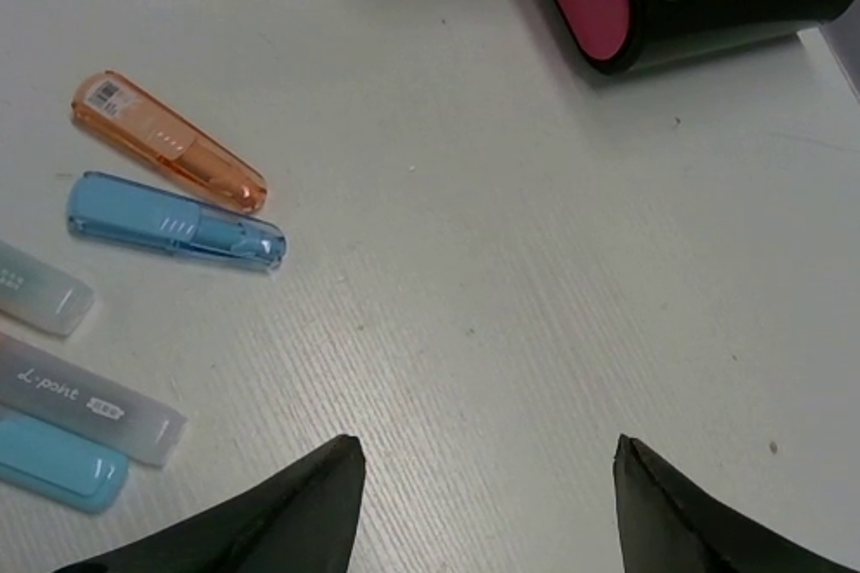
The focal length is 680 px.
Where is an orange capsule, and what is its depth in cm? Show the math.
Location: (113, 108)
Edges: (157, 167), (186, 122)
Apparent size = sqrt((186 - 157)^2 + (167 - 122)^2) = 54 px
True size ≈ 2.4 cm
Depth = focal length * true size / apparent size = 680 * 2.4 / 54 = 30.2 cm
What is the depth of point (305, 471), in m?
0.12
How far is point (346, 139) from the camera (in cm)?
33.7
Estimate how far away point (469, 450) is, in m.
0.32
